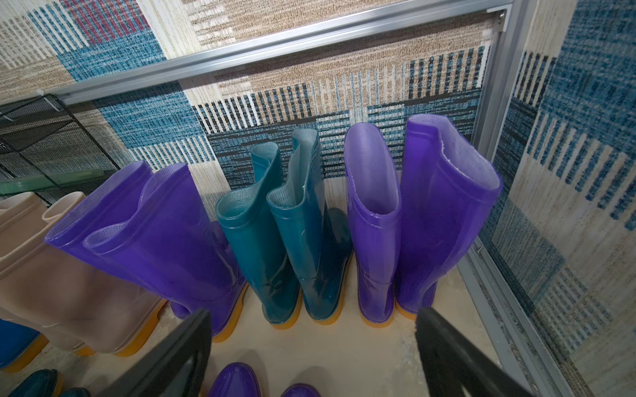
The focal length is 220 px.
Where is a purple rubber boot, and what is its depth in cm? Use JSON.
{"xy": [374, 200], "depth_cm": 20.9}
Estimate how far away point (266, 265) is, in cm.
29.0
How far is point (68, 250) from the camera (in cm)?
26.9
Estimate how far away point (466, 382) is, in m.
0.07
